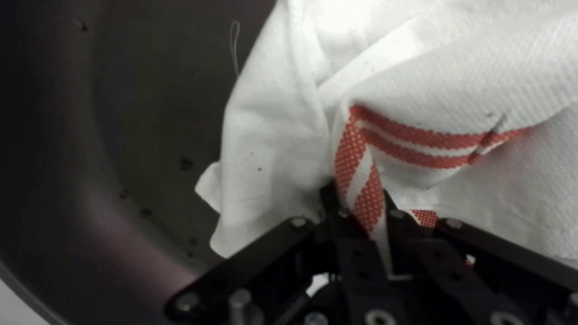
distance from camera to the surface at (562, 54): 12 cm.
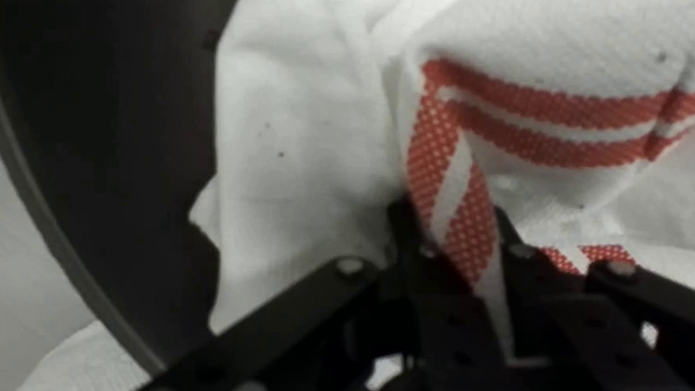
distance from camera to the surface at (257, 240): 16 cm.
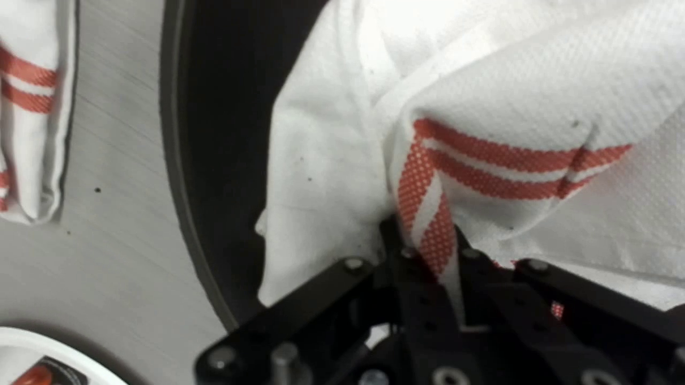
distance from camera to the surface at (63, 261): 26 cm.
